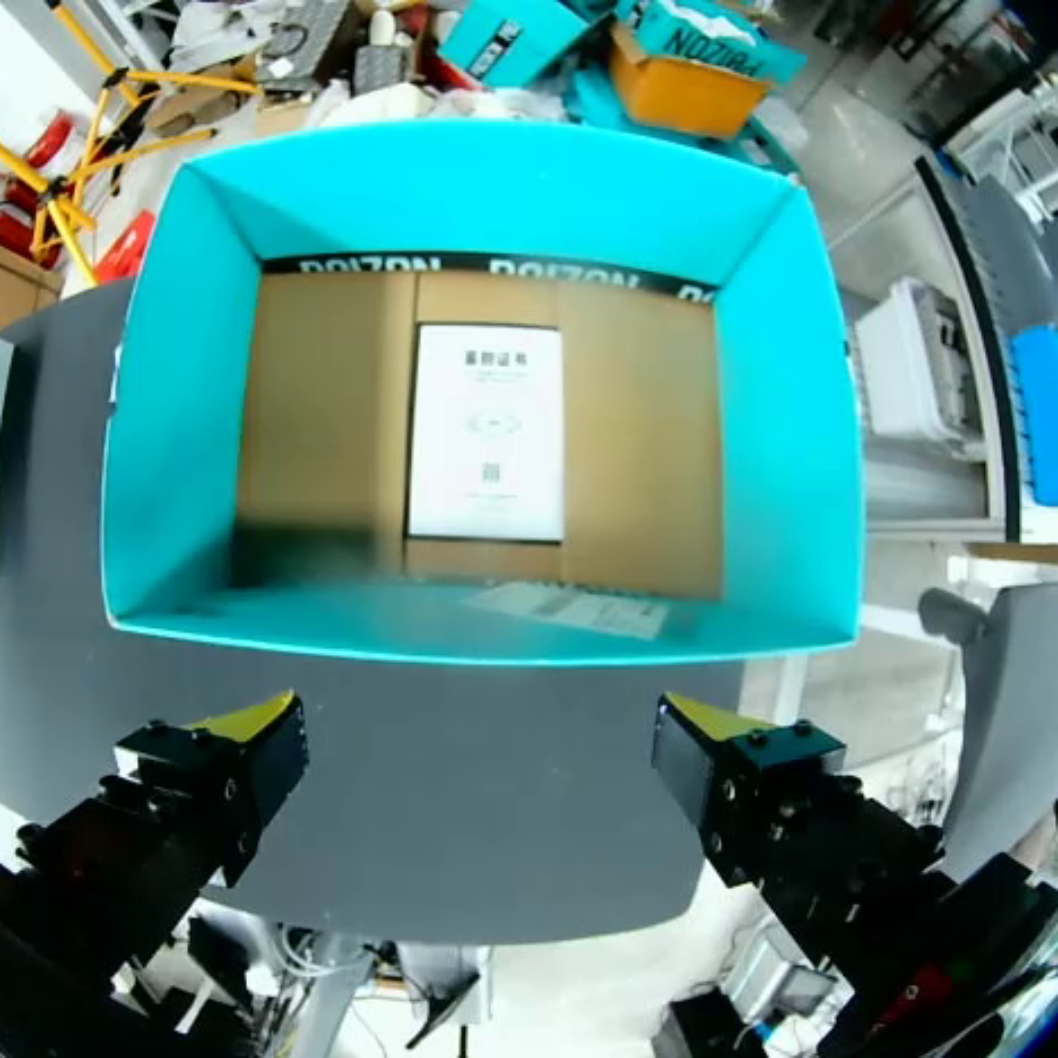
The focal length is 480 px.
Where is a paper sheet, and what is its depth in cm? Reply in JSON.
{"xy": [487, 430], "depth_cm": 34.6}
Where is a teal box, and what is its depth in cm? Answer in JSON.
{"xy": [143, 453], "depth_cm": 21.9}
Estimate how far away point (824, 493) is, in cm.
22.4
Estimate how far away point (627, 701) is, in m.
0.35
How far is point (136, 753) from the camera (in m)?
0.06
